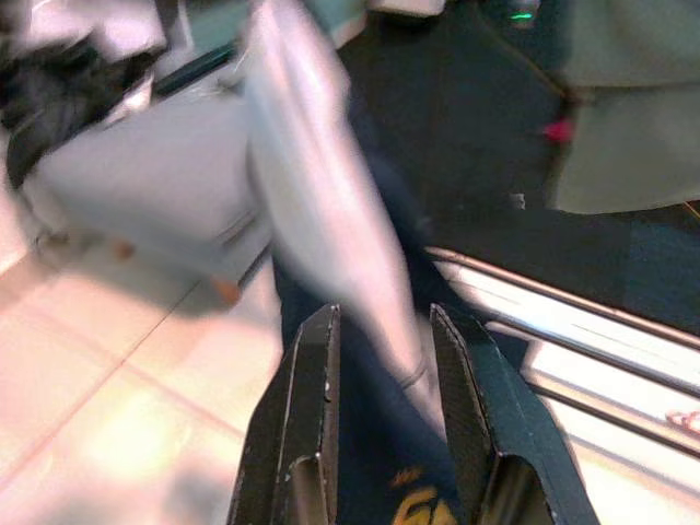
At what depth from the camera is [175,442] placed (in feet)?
2.715

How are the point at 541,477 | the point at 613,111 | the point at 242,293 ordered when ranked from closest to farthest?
the point at 541,477 < the point at 613,111 < the point at 242,293

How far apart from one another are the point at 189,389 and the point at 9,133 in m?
0.585

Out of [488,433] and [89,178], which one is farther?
[89,178]

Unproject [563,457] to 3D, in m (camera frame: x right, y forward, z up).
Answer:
(0.032, 0.067, -0.031)

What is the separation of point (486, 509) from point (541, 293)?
105.5 centimetres

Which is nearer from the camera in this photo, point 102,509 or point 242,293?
point 102,509

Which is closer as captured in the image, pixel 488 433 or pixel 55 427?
pixel 488 433

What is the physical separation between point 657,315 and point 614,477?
40.9cm

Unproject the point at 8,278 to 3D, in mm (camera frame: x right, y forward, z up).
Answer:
(-788, 1013, -51)

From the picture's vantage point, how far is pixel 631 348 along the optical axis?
0.929 m

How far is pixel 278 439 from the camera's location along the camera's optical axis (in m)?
0.069

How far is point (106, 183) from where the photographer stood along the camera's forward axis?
813 millimetres

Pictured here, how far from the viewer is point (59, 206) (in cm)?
87.7

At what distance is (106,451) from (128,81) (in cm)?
73.0

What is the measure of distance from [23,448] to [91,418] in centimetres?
11.6

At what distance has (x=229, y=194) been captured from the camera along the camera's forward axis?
0.790m

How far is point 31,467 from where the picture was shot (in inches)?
31.31

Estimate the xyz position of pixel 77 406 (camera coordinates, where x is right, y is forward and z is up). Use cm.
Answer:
(-53.7, 86.4, -29.4)

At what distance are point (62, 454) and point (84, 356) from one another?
7.81 inches

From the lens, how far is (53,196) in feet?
2.815

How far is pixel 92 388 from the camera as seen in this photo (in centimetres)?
88.7

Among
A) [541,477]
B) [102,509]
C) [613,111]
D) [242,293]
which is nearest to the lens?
[541,477]
